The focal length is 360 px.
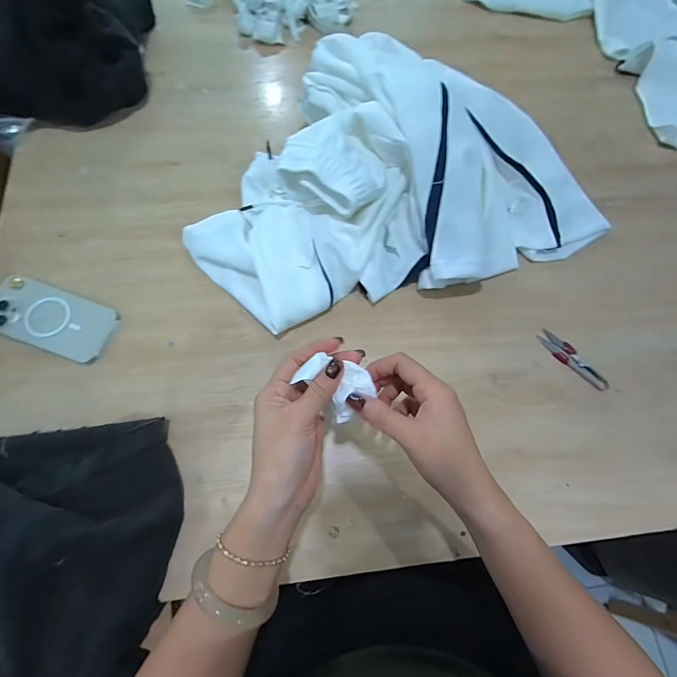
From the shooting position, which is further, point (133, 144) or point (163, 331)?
point (133, 144)

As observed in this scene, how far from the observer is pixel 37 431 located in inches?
16.55

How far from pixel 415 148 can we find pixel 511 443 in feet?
1.247

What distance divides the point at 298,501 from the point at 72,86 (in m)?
0.628

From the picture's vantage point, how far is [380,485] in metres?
0.422

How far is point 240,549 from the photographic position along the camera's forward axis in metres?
0.262

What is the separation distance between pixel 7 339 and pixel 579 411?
726mm

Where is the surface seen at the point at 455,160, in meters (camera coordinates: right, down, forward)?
(0.142, -0.216, 0.437)

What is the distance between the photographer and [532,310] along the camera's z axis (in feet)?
1.657

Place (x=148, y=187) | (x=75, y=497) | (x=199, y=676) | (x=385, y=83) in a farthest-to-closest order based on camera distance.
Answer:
1. (x=148, y=187)
2. (x=385, y=83)
3. (x=75, y=497)
4. (x=199, y=676)

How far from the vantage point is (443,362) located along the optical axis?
47.7 cm

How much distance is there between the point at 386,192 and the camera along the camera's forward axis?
1.565 ft

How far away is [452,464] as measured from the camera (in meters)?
0.263

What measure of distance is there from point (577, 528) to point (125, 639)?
48.8 centimetres

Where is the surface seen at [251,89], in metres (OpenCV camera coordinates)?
(-0.146, -0.420, 0.609)

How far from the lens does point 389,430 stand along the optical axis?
27.3 centimetres

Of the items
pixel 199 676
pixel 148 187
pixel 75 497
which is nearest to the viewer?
pixel 199 676

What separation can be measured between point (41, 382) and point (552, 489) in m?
0.627

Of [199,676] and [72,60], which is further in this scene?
[72,60]

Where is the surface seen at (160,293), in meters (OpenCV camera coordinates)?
(-0.241, -0.061, 0.488)

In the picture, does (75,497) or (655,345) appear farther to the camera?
(655,345)

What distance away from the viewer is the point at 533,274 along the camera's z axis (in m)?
0.516

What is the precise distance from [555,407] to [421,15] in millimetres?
759
